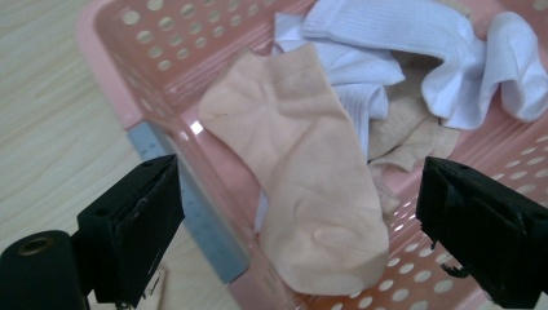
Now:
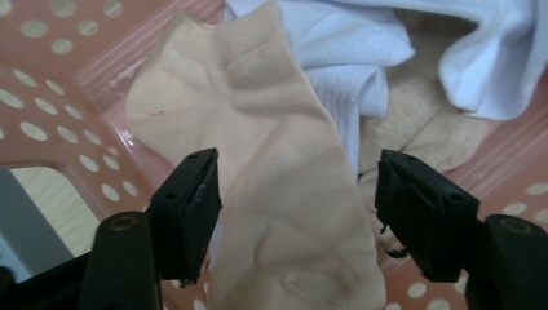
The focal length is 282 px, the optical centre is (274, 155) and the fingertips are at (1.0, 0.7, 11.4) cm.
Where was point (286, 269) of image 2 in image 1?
[315, 225]
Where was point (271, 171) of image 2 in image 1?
[306, 155]
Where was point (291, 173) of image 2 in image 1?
[321, 157]
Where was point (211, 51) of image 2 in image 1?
[264, 73]
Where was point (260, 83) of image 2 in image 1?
[301, 95]
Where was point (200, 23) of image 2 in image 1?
[257, 55]
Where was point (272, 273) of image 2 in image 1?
[304, 230]
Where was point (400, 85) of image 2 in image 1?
[396, 101]
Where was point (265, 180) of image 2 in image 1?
[302, 161]
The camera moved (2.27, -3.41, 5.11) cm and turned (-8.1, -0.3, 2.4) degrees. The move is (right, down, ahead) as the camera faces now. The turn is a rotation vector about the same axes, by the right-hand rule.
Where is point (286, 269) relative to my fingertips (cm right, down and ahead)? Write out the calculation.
Same point in image 1: (315, 225)
Lens distortion: small
Corrected for the turn = (315, 225) rotated by (8.1, 0.3, -2.4) degrees = (318, 182)
Parallax in y = 182 - 269 = -87 px
Pixels from centre = 182 - 155 = 27 px
Depth = (focal length * move down - pixels from centre * move ahead) / parallax = (282 * (-3.41) - 27 * 5.11) / (-87) = (-961.62 - 137.97) / (-87) = -1099.59 / (-87) = 12.6 cm
Right of the camera = (x - centre x) * depth / focal length = (286 - 274) * 12.6 / 282 = 0.5 cm
Down from the camera = (y - centre y) * depth / focal length = (269 - 155) * 12.6 / 282 = 5.1 cm
Offset = (right, down, depth) - fingertips = (0.5, 5.1, 12.6) - (1.0, 0.7, 11.4) = (-0.5, 4.4, 1.2) cm
Between the fingers? no
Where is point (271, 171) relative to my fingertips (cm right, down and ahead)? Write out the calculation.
Same point in image 1: (306, 155)
Lens distortion: small
Corrected for the turn = (306, 155) rotated by (8.1, 0.3, -2.4) degrees = (307, 113)
Parallax in y = 113 - 171 = -58 px
Pixels from centre = 113 - 155 = -42 px
Depth = (focal length * move down - pixels from centre * move ahead) / parallax = (282 * (-3.41) - (-42) * 5.11) / (-58) = (-961.62 - (-214.62)) / (-58) = -747 / (-58) = 12.9 cm
Right of the camera = (x - centre x) * depth / focal length = (271 - 274) * 12.9 / 282 = -0.1 cm
Down from the camera = (y - centre y) * depth / focal length = (171 - 155) * 12.9 / 282 = 0.7 cm
Offset = (right, down, depth) - fingertips = (-0.1, 0.7, 12.9) - (1.0, 0.7, 11.4) = (-1.1, 0.0, 1.5) cm
Between the fingers? maybe
